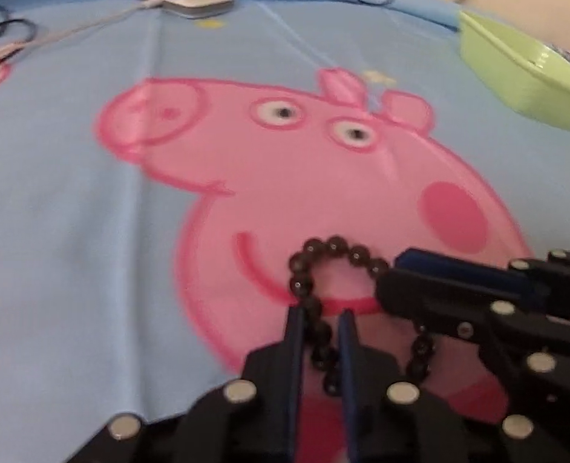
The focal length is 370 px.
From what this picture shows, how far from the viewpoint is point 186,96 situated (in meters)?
0.21

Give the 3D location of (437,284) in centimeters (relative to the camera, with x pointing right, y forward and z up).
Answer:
(5.1, 11.6, -1.8)

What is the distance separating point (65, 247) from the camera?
131 mm

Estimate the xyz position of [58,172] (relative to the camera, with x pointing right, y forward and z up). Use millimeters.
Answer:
(-109, 154, 28)

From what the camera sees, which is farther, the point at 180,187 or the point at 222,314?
the point at 180,187

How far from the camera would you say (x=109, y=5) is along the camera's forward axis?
295 mm

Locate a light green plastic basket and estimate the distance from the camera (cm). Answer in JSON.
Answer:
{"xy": [537, 79], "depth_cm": 25.2}

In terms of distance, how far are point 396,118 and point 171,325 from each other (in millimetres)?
190

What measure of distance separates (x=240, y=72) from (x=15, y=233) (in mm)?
173

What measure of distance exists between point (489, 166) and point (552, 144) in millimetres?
124

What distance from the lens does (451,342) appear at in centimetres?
13.3

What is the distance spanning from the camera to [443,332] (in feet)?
0.36

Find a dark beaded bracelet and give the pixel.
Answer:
(334, 255)

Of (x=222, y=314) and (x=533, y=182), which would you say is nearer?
(x=222, y=314)

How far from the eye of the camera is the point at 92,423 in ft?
0.31

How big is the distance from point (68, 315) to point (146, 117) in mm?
119

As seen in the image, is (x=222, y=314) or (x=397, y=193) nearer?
(x=222, y=314)

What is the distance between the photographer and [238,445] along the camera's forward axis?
0.225 ft

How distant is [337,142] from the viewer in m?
0.20

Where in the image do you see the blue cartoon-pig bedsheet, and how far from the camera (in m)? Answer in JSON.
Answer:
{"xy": [11, 191], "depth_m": 0.142}
